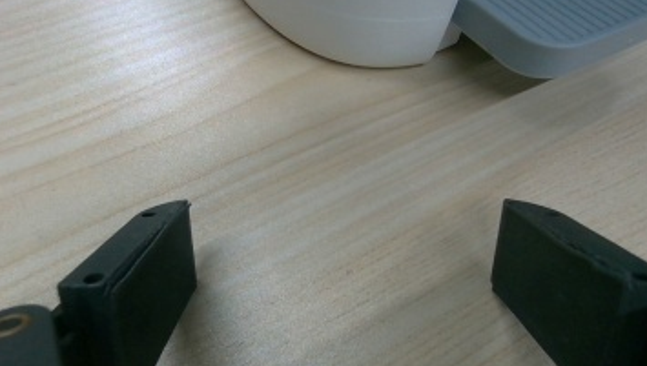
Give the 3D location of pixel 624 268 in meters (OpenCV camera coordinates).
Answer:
(0.048, 0.014, 0.063)

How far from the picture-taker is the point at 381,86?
0.143 metres

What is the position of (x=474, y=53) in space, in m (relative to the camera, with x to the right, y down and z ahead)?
(0.058, -0.049, 0.154)

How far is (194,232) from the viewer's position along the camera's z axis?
11.1 cm

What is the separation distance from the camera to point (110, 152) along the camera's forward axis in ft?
0.408

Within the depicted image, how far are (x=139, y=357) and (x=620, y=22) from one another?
0.471ft

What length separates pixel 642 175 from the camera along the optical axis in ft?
0.421

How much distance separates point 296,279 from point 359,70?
8.2 cm

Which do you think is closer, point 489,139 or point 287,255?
point 287,255

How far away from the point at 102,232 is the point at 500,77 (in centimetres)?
14.3

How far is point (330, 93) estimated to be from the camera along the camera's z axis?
0.461ft

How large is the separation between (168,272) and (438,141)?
0.094 metres

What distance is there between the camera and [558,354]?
74mm

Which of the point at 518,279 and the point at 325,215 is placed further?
the point at 325,215

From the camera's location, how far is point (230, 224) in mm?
113

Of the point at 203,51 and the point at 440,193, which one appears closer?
the point at 440,193

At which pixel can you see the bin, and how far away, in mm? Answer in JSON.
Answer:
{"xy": [356, 19], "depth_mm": 129}

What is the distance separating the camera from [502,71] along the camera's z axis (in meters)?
0.149
